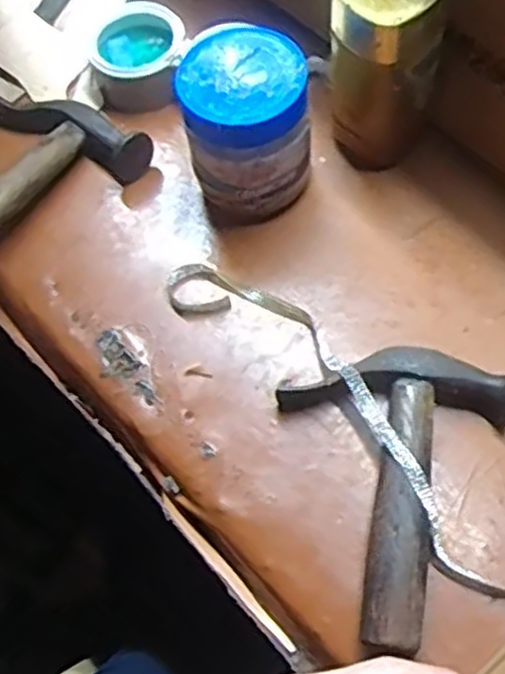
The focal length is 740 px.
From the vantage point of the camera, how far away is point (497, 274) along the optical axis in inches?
17.96

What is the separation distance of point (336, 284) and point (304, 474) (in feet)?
0.409

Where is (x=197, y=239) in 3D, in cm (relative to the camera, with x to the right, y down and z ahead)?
(-3.5, -6.2, 48.7)

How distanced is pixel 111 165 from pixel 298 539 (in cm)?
27.0

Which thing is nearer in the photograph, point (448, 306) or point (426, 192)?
point (448, 306)

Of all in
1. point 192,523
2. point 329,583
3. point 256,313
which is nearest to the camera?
point 329,583

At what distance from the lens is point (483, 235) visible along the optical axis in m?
0.472

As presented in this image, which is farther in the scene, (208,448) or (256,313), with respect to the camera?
(256,313)

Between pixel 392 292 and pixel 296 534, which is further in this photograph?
pixel 392 292

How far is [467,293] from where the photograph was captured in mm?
451

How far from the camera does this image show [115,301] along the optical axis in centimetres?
46.8

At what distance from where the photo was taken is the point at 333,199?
1.621 ft

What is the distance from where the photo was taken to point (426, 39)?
42.8cm

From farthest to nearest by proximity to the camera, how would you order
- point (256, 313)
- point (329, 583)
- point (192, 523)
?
point (256, 313), point (192, 523), point (329, 583)

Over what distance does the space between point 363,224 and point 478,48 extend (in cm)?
12.0

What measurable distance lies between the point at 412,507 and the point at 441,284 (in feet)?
0.491

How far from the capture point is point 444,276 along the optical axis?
45.8 centimetres

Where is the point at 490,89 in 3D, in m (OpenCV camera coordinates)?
(0.145, -0.149, 0.462)

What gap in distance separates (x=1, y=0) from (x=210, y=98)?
9.55 inches

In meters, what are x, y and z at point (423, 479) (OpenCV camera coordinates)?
(0.090, 0.075, 0.385)

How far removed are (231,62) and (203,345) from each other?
16.4cm

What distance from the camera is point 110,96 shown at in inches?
21.26

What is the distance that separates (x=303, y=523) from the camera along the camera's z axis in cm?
39.0
